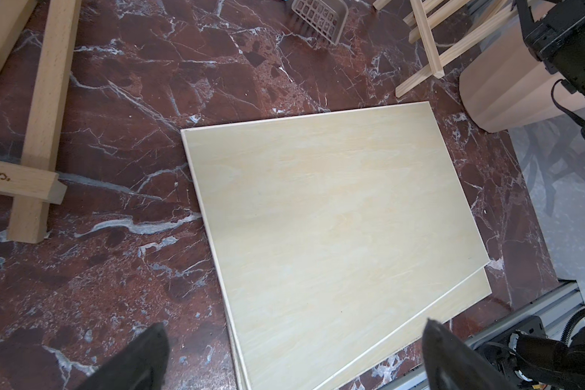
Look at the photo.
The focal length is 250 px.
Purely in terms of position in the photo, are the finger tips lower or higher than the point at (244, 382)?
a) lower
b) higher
b
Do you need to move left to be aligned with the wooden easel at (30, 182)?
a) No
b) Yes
b
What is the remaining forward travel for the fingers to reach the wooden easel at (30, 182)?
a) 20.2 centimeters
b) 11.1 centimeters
b
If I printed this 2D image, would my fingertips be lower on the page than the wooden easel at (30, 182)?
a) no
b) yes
b
